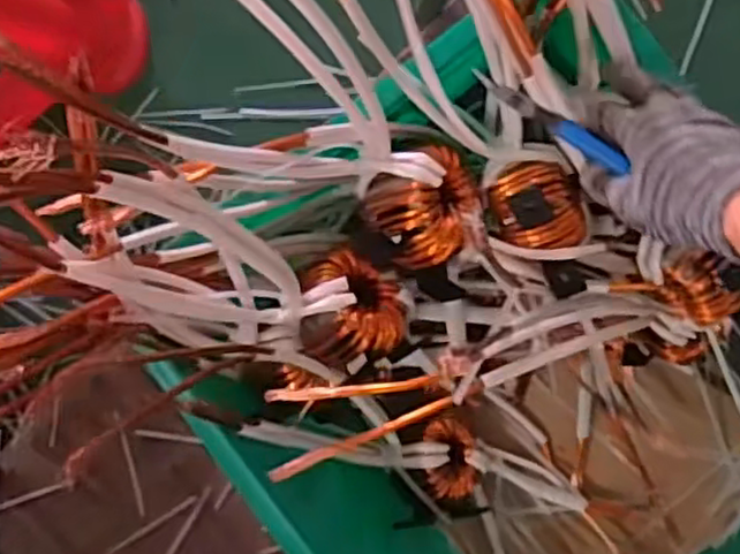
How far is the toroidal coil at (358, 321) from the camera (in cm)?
60.2
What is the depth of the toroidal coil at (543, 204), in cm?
58.7
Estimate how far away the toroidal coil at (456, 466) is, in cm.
72.6
